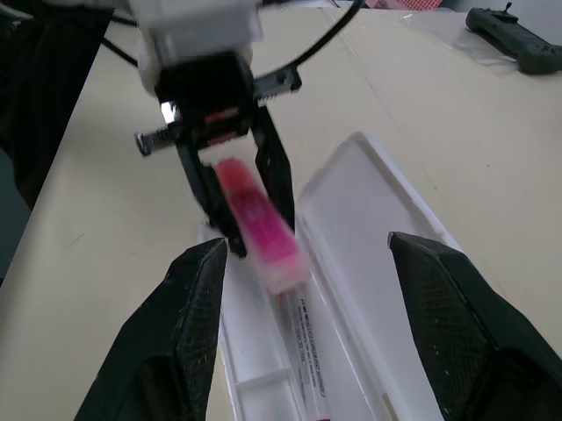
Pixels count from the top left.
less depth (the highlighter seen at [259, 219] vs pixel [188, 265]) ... pixel [188, 265]
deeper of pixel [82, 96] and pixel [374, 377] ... pixel [82, 96]
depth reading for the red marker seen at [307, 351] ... 9.1 inches
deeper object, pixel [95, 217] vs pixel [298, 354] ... pixel [95, 217]
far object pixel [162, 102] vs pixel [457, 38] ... pixel [457, 38]
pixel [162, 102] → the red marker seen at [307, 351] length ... 7.1 inches
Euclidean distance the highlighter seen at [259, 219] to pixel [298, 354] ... 3.9 inches
